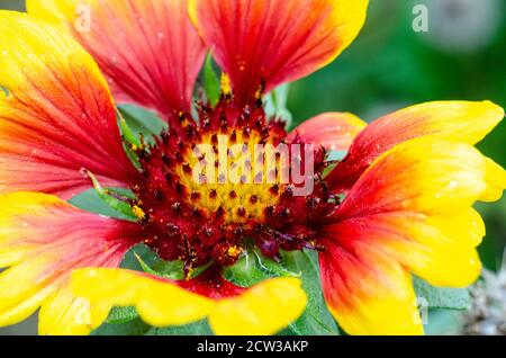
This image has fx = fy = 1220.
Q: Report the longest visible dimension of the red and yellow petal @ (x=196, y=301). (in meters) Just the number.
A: 0.025
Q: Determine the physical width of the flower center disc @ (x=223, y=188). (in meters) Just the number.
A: 0.027
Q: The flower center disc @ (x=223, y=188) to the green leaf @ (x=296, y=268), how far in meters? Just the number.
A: 0.015
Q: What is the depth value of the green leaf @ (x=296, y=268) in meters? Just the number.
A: 0.161
